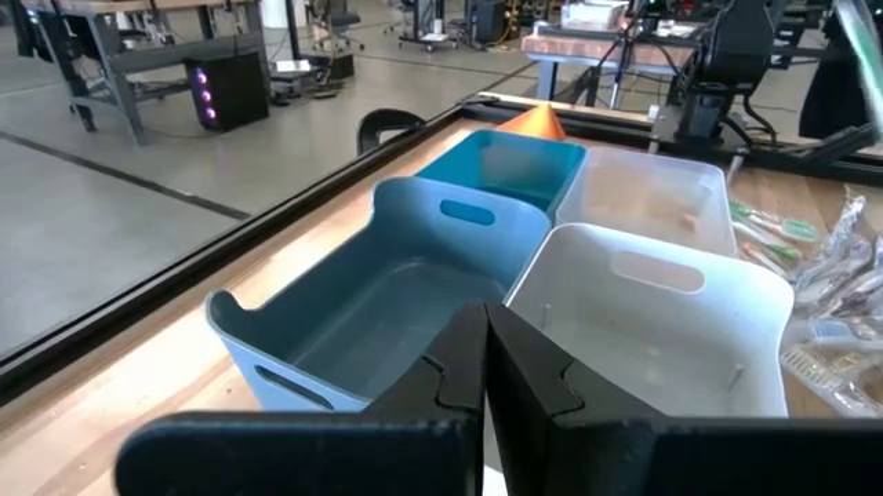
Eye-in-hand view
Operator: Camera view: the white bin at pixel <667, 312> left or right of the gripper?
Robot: From what I can see, right.
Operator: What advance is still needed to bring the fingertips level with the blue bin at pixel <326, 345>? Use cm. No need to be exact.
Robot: Looks like 17 cm.
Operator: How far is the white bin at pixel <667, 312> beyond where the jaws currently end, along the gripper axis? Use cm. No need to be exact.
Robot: 17 cm forward.
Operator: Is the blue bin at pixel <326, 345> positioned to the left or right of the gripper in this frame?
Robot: Looks like left.
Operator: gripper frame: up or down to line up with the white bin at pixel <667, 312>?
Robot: The gripper should go down.
